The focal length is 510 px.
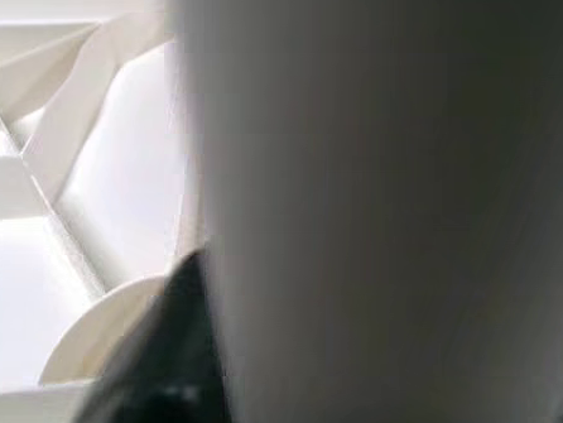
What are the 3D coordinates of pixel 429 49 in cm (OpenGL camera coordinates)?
(1.3, 1.4, -4.2)

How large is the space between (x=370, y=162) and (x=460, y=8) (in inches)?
0.63

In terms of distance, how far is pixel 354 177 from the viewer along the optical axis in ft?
0.165

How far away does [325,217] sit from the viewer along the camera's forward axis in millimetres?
54

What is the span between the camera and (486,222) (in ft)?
0.167

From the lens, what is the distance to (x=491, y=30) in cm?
4.1

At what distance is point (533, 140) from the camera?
0.149ft

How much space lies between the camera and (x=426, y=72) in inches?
1.70

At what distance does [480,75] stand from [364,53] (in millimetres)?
10

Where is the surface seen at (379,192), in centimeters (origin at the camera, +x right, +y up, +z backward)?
(1.0, 0.2, -5.1)

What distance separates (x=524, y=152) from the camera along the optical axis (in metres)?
0.046

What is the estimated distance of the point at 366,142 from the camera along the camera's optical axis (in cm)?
4.8

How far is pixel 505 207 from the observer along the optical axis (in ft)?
0.163

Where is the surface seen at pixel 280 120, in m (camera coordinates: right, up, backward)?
(0.000, 0.009, -0.050)

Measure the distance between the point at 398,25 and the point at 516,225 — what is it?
0.079 feet

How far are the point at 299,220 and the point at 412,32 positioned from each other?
0.023 m

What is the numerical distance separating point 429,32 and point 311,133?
14 millimetres
